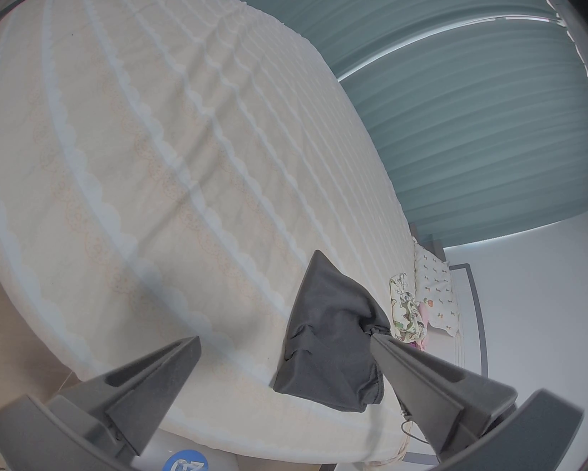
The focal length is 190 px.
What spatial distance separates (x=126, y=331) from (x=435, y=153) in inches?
72.20

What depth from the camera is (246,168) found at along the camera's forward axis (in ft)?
0.721

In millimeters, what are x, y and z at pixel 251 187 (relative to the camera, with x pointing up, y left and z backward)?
(58, 51, -219)

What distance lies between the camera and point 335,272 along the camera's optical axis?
0.284 metres

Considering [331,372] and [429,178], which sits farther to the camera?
[429,178]

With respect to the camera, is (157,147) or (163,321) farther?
(157,147)

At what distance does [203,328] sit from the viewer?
13.4 cm

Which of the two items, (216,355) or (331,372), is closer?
(216,355)

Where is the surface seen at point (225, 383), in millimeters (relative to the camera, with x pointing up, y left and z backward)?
(-132, 60, -130)

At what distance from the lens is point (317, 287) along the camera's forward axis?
244 mm

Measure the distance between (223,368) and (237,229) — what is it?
0.136 meters

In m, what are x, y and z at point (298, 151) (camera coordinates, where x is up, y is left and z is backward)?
(0.154, -0.009, -0.325)

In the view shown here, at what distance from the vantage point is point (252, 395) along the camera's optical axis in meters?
0.143

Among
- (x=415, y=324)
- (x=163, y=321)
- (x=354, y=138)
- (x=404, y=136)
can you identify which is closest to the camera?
(x=163, y=321)

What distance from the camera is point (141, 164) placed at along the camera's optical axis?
0.126 meters

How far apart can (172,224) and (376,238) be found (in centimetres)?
56.8

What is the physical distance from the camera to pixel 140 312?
0.331ft

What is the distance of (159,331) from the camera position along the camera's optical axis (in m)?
0.107

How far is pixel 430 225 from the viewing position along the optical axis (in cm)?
158.6

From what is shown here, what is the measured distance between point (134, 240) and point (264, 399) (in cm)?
19.7

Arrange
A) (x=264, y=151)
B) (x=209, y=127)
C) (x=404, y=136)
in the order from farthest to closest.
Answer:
1. (x=404, y=136)
2. (x=264, y=151)
3. (x=209, y=127)

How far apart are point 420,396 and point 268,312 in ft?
0.547

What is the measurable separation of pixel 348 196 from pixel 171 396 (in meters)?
0.479
